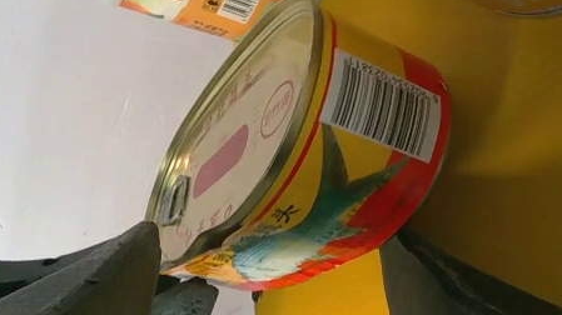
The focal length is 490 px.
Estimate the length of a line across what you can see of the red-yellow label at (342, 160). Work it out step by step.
Real size: about 7.2 cm
Endpoints: (263, 289), (408, 54)
Apparent size = sqrt((408 - 263)^2 + (289 - 54)^2) = 276 px
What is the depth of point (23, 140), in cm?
58.5
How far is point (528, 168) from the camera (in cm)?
11.9
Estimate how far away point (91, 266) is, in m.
0.104
